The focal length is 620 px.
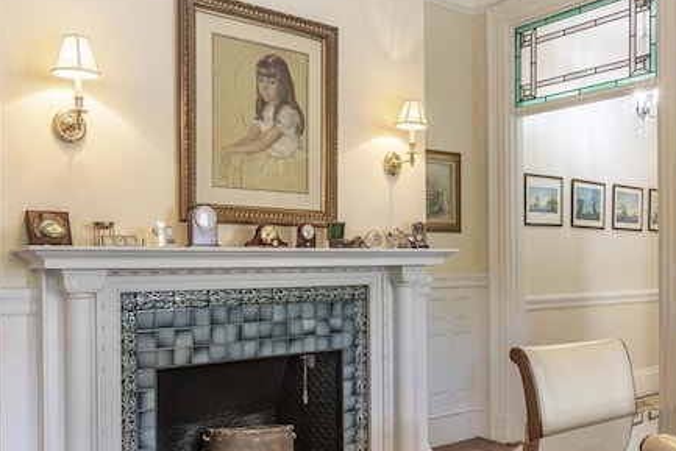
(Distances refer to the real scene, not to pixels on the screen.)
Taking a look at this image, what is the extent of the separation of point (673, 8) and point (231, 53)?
7.81 ft

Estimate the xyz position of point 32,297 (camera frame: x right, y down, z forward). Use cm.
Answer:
(-114, 27, 229)

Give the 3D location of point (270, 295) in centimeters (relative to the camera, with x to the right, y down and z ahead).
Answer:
(-31, 32, 283)

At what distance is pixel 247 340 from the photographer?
9.06ft

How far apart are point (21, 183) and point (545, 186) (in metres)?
3.54

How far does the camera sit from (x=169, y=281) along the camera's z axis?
2522mm

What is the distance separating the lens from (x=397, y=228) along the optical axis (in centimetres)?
335

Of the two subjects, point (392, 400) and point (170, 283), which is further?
point (392, 400)

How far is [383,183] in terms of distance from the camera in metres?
3.32

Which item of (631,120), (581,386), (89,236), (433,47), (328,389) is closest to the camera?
(581,386)

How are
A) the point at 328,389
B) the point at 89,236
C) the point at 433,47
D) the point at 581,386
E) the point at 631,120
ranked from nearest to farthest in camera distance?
the point at 581,386
the point at 89,236
the point at 328,389
the point at 433,47
the point at 631,120

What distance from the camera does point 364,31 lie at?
10.8 feet

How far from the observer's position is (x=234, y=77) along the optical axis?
111 inches

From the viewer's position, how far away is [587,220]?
5049 millimetres

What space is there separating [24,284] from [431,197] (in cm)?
259

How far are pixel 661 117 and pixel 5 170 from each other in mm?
3249

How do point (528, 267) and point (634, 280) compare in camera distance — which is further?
point (634, 280)

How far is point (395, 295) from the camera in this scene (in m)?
3.18

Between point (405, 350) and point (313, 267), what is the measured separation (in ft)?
2.27

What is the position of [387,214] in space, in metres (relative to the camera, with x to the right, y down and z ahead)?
(0.26, -0.06, 3.32)

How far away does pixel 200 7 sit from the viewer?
2.73 meters

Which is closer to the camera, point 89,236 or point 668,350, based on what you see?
point 89,236

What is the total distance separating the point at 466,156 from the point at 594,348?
2.52m
